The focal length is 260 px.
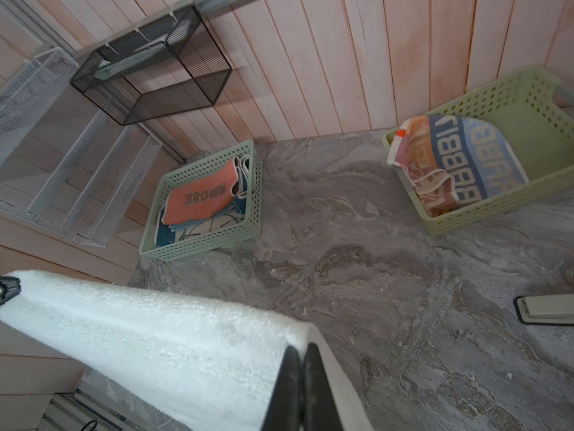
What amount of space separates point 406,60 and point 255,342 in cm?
57.8

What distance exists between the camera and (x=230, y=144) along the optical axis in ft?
2.895

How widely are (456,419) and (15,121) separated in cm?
94.9

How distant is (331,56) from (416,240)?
39.4 cm

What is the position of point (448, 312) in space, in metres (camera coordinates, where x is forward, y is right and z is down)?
(0.413, 0.261, 0.146)

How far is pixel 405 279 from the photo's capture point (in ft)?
1.521

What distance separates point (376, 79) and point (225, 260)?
53.1cm

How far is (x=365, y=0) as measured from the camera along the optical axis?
0.444 meters

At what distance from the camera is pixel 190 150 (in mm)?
976

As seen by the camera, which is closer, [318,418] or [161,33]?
[318,418]

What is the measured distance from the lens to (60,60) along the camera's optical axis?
64.9cm

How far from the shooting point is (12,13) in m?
0.621

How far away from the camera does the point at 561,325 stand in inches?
13.61

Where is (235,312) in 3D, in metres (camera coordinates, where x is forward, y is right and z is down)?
(0.125, -0.024, 0.042)

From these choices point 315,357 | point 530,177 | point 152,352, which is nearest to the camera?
point 315,357

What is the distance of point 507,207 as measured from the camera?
1.393ft

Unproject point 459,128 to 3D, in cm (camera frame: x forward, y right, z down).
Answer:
(50.2, 34.6, -16.3)

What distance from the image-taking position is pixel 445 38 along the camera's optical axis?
0.453 metres

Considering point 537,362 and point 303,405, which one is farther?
point 537,362

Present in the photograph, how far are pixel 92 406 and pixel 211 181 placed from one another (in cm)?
57.8

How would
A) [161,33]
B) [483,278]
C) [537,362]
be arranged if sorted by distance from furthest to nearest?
[161,33]
[483,278]
[537,362]

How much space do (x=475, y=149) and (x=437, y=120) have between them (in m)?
0.094

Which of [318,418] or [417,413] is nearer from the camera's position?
[318,418]
